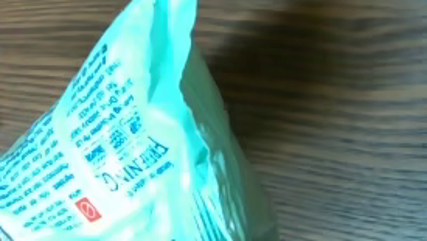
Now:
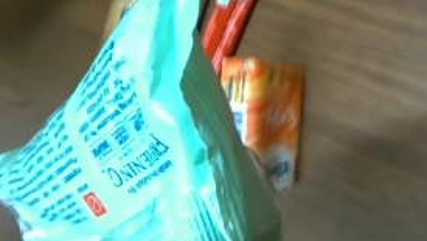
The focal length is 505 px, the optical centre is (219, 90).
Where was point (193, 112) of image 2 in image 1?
moved
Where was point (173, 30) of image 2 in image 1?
moved
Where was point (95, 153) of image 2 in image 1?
moved
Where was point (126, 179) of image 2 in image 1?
moved
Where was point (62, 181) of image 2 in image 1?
moved
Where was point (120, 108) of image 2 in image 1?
moved
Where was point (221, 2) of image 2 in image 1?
out of view
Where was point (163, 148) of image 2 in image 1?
moved
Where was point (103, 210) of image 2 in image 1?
moved
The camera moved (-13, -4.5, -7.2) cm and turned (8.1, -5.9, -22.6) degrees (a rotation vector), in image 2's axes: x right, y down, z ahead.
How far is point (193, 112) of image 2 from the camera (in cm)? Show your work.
Same point in image 1: it moved, so can't triangulate
Depth by eye: about 8.7 cm
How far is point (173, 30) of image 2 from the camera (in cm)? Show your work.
Same point in image 1: it moved, so can't triangulate
Depth by eye: about 9.3 cm
